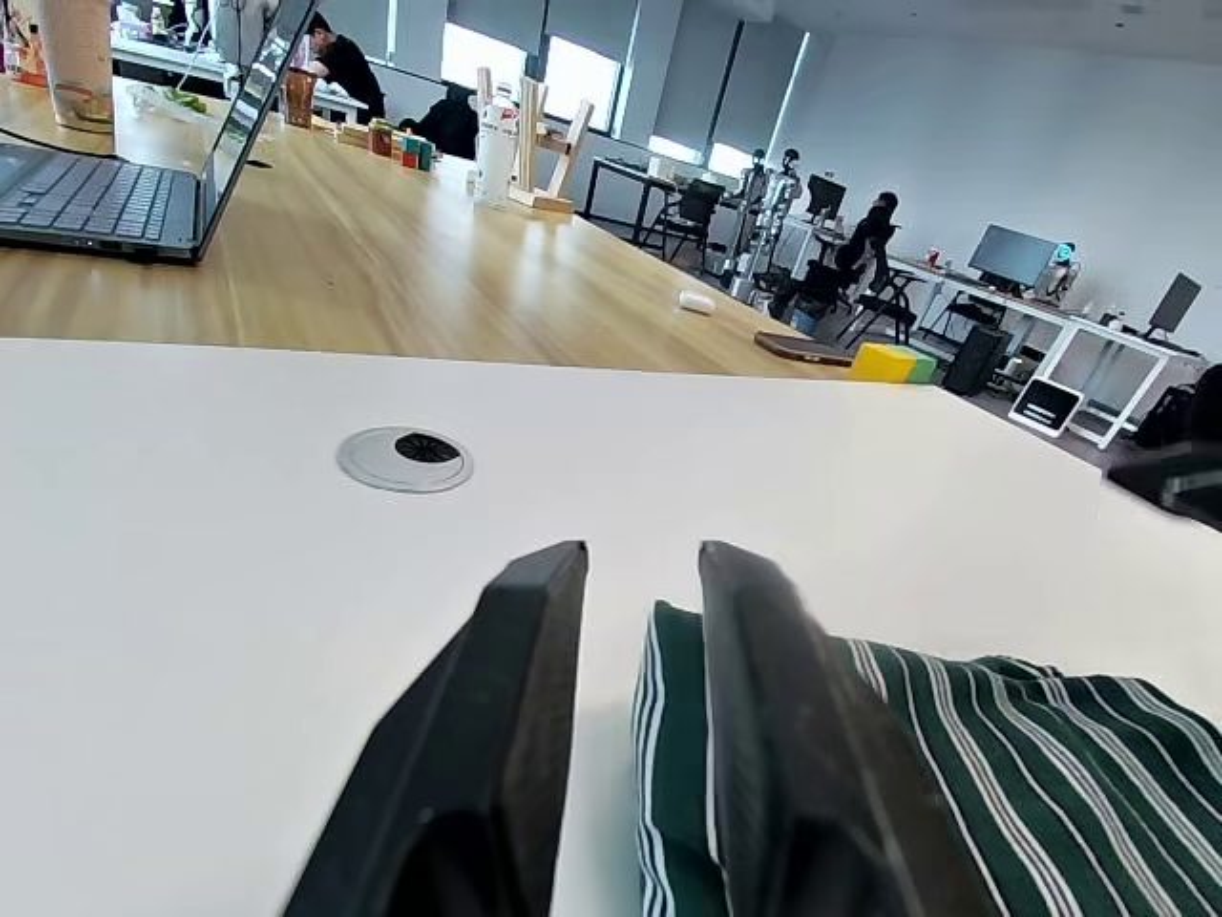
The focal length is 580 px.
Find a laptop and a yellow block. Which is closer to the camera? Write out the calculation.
Laptop: pixel (73, 201), depth ≈ 42.5 cm
Yellow block: pixel (881, 362), depth ≈ 68.0 cm
Compare the depths: 42.5 < 68.0
Closer: laptop
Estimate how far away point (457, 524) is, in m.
0.238
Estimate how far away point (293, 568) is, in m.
0.195
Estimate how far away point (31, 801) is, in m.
0.122
